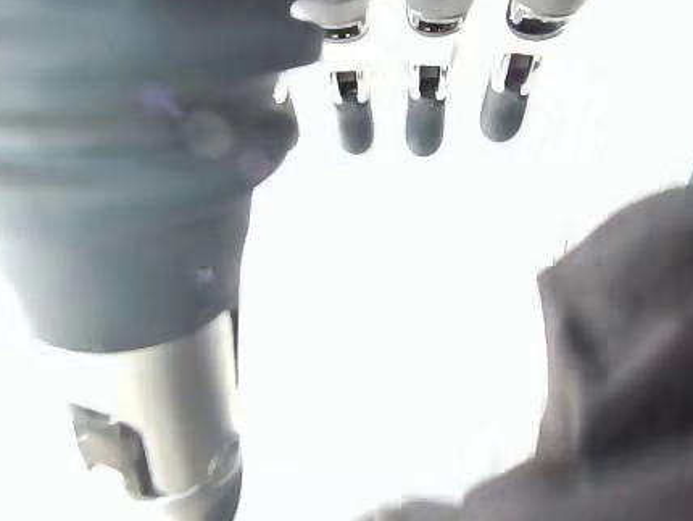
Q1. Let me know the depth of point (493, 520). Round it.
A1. It's roughly 10 cm from the lens.

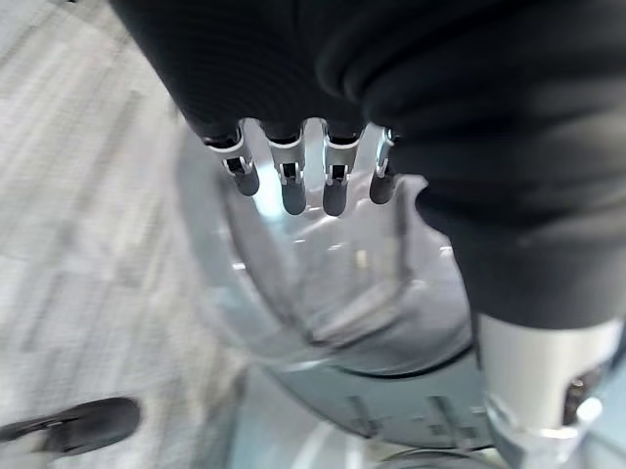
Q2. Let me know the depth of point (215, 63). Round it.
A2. It's roughly 7 cm from the lens.

